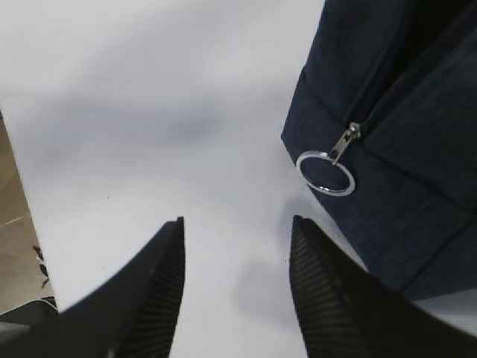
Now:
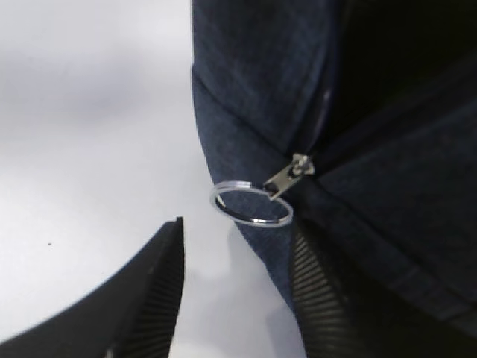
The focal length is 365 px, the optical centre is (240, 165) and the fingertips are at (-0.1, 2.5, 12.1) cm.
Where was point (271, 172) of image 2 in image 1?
[335, 140]
